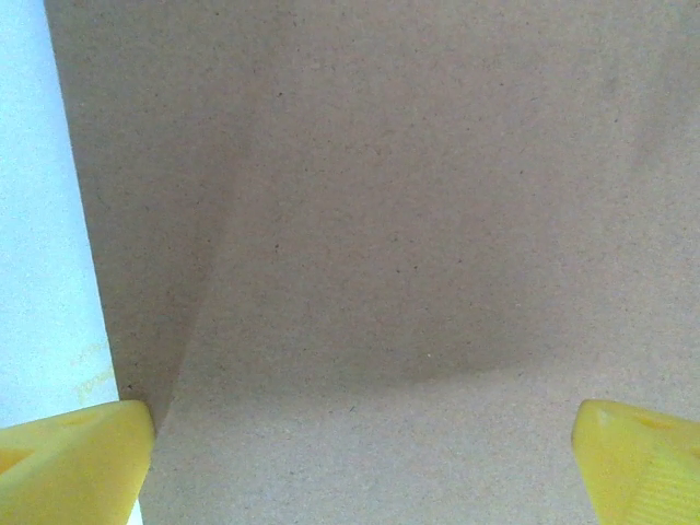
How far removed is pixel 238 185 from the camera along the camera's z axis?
0.091 meters

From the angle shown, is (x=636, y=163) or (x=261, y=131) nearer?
(x=261, y=131)

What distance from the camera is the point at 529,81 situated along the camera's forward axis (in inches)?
3.96

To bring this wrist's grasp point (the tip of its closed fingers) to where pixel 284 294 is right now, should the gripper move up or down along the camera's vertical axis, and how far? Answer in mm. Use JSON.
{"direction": "up", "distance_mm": 28}

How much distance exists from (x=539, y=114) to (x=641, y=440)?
73mm

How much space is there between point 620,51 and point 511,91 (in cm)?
3.2

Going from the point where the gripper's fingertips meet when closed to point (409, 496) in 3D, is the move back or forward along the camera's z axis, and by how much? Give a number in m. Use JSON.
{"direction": "forward", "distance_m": 0.022}

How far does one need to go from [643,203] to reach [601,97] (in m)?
0.032

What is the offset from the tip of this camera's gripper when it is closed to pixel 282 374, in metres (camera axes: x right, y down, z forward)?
(-0.018, -0.009, 0.007)

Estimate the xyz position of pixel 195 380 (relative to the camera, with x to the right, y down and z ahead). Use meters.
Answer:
(-0.036, 0.026, 0.096)

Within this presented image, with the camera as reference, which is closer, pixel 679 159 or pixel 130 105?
pixel 130 105

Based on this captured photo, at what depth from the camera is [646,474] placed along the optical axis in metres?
0.071

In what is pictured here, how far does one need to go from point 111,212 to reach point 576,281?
11.3cm

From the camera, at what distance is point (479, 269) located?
107 millimetres

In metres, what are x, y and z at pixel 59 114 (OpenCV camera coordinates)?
(-0.057, -0.029, 0.082)

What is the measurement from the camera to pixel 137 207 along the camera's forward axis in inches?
3.45

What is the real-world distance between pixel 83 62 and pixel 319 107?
46mm

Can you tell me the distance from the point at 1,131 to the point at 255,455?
86mm

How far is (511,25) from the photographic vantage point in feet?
0.322

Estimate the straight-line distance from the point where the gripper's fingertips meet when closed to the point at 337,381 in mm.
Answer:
14

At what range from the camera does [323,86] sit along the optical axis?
9.1cm

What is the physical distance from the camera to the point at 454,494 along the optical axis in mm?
119

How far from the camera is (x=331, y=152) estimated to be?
94 mm

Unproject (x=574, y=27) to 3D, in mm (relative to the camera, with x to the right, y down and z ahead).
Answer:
(53, -56, 102)

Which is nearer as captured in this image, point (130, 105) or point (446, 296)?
point (130, 105)
